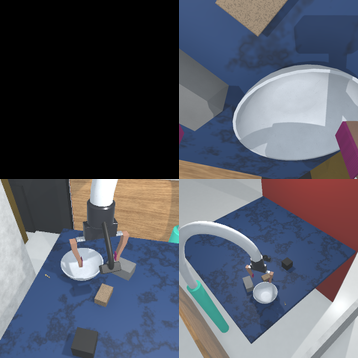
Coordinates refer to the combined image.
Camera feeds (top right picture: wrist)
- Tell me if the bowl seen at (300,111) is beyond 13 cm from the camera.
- yes
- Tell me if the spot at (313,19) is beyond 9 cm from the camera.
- yes
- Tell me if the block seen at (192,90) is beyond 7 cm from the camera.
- yes
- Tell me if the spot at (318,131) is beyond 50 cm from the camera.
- no
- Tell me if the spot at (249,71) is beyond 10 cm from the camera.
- yes
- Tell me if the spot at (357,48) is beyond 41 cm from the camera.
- no
